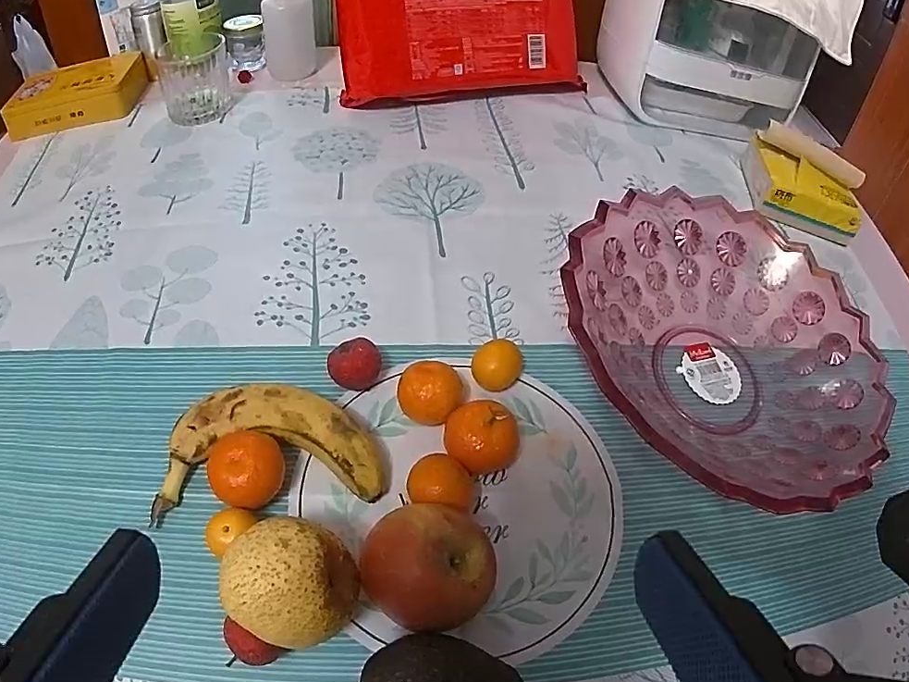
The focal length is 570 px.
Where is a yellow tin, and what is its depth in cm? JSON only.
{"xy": [76, 94], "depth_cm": 54.6}
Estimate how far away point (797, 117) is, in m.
2.128
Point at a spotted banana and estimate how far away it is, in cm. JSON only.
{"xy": [284, 427], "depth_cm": 33.2}
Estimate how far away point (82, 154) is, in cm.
54.2
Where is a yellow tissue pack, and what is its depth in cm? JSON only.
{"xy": [806, 182], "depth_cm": 46.1}
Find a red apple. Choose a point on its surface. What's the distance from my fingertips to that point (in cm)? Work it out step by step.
Where the fingertips would meet: at (389, 523), depth ≈ 13.1 cm
Red apple: at (429, 567), depth ≈ 25.4 cm
Ahead = object depth - fingertip depth = 25.4 - 13.1 = 12.3 cm
Right of the fingertips ≈ 1.8 cm
Down from the fingertips ≈ 5.5 cm
Straight-line distance = √(ahead² + right² + down²) = √(12.3² + 1.8² + 5.5²) = 13.6 cm
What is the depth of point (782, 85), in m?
0.497
